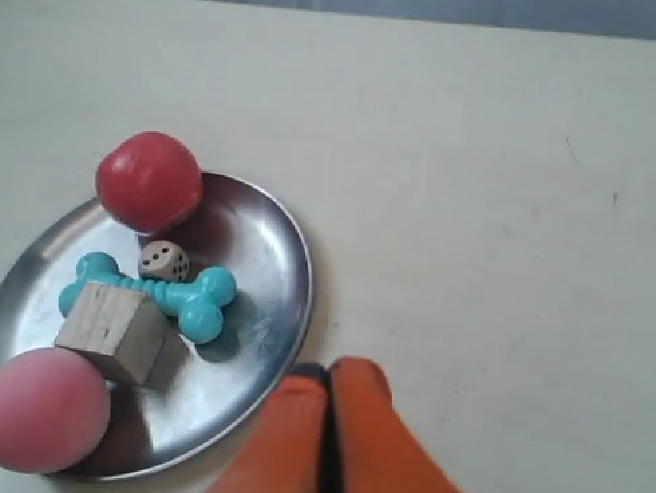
1. How much distance separates the camera from pixel (32, 36) (millimeters)?
772
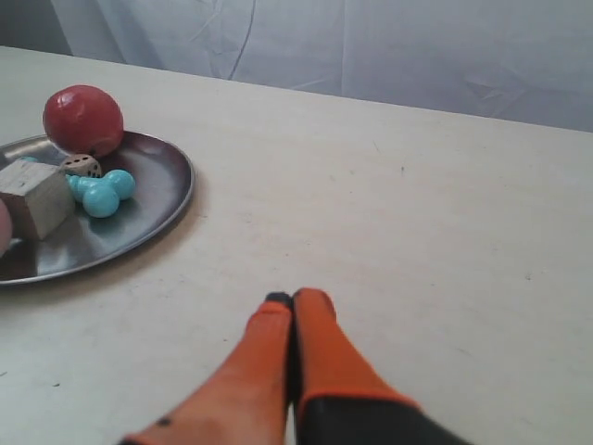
2. How much distance separates the camera from pixel (249, 158) (millimeters)?
539
